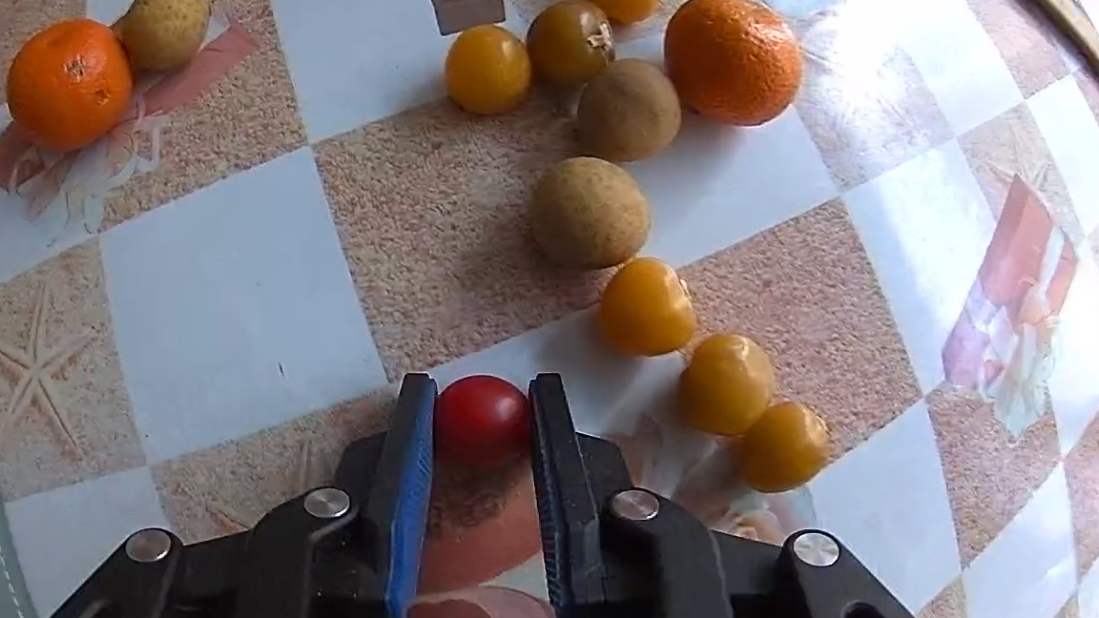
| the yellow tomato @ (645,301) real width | 20 mm |
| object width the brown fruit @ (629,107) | 24 mm |
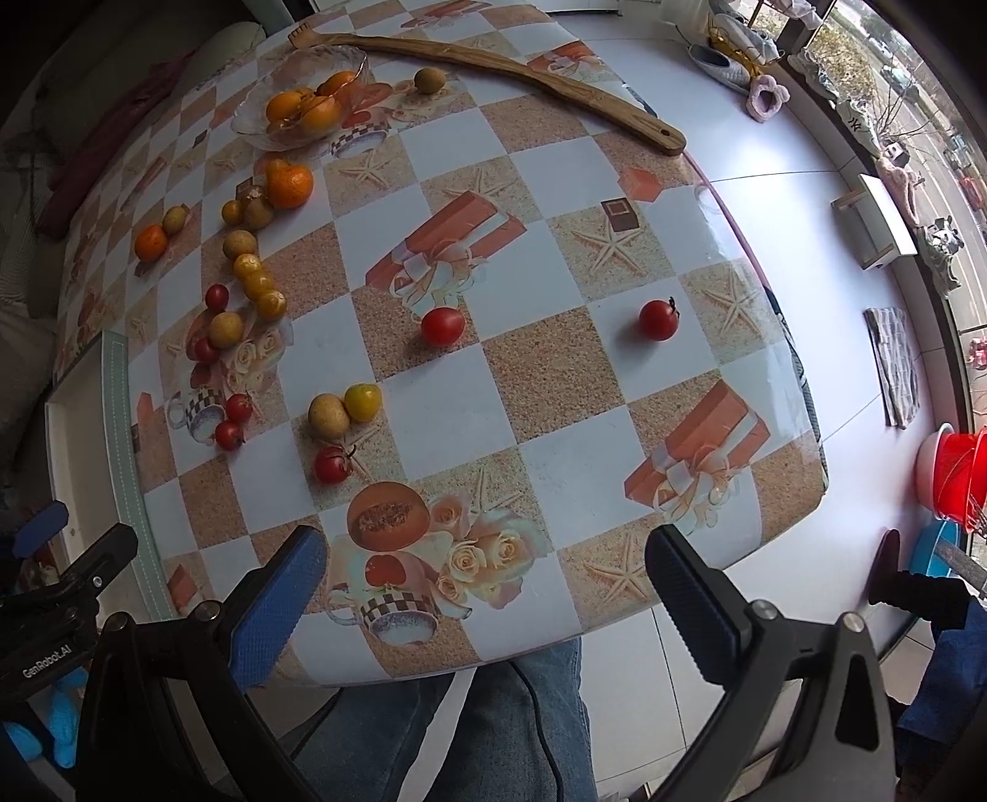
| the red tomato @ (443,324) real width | 24 mm |
